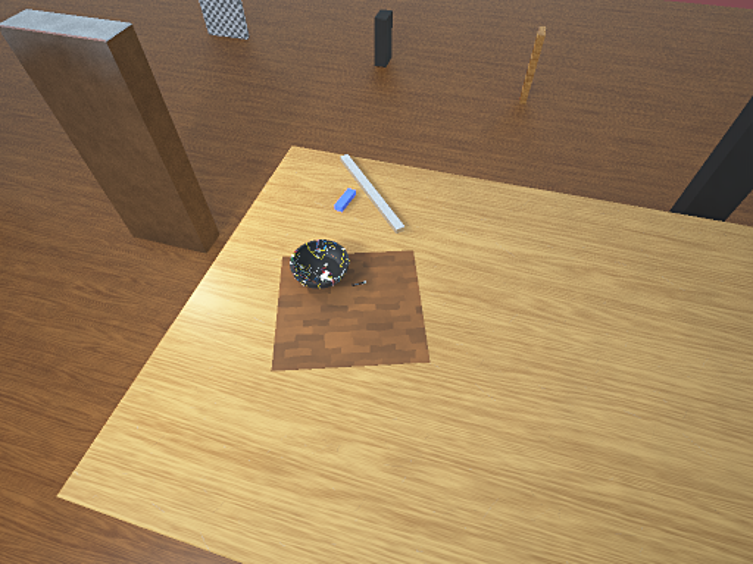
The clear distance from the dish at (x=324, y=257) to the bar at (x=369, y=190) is 0.123 m.
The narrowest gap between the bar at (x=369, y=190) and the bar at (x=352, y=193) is 0.020 m.
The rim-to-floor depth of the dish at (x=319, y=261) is 0.028 m.
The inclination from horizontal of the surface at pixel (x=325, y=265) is 1°.
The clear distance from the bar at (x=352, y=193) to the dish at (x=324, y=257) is 0.116 m.
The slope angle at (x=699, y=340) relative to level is 0°.
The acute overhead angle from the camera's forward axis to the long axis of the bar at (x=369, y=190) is 27°.
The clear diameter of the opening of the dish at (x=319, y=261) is 0.099 m.
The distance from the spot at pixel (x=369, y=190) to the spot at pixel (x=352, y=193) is 0.039 m.
